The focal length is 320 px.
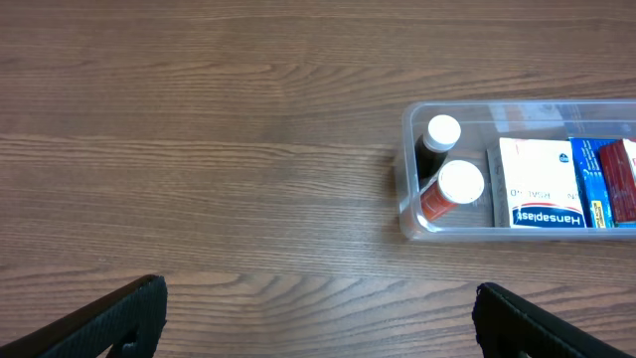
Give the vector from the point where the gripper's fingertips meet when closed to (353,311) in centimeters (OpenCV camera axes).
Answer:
(3.7, 10.8, 25.1)

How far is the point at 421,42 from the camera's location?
18.38 inches

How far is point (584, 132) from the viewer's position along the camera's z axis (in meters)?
0.37

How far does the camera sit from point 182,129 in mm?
418

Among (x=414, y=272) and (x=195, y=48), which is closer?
(x=414, y=272)

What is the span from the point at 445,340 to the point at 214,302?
0.819ft

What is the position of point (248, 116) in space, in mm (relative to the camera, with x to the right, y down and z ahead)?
(-93, -83, 425)

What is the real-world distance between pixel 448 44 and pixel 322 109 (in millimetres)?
214

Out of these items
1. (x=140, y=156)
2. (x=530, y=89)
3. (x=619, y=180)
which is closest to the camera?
(x=619, y=180)

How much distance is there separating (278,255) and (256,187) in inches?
3.38

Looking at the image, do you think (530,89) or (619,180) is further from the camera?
(530,89)

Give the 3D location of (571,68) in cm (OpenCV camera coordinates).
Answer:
(35.7, -15.8, 45.2)

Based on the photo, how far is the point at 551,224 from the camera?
335mm

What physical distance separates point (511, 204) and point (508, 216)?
0.045ft

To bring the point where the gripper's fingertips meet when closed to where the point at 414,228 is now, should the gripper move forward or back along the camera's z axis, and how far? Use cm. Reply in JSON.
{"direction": "forward", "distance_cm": 23.9}

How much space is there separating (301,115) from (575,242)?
36.2 centimetres

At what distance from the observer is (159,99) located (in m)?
0.43

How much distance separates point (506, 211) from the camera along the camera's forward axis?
34.4cm

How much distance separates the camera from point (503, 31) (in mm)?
474

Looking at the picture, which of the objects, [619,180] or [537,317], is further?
[619,180]

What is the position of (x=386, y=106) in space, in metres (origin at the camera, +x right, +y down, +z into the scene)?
(0.089, -0.097, 0.430)

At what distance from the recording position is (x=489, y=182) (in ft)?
1.29

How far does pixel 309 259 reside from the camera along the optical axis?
0.36 m

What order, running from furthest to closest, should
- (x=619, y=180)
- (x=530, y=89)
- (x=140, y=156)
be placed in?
(x=530, y=89), (x=140, y=156), (x=619, y=180)

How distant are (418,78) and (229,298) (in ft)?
1.22

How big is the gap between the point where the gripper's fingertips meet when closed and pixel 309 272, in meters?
0.27

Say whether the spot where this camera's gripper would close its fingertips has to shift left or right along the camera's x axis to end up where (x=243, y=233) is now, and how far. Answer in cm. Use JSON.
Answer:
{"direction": "left", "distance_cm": 8.6}
